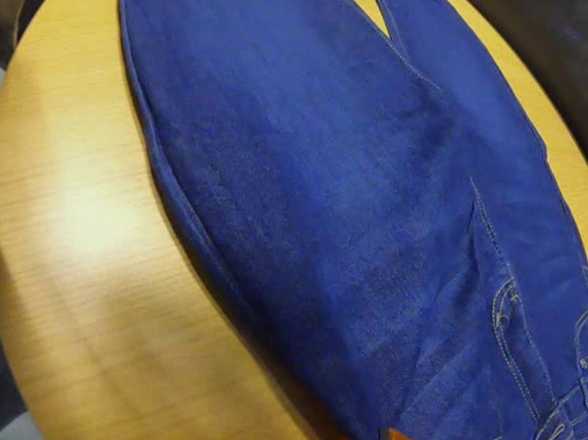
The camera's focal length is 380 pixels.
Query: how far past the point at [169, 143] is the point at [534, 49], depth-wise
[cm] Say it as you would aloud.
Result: forty-six centimetres
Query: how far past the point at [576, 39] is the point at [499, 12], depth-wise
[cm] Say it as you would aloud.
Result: fourteen centimetres
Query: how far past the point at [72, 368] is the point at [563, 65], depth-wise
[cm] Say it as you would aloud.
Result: forty-seven centimetres
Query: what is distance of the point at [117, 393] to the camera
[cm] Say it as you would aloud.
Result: twelve centimetres
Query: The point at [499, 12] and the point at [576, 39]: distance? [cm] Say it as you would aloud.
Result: twenty-two centimetres
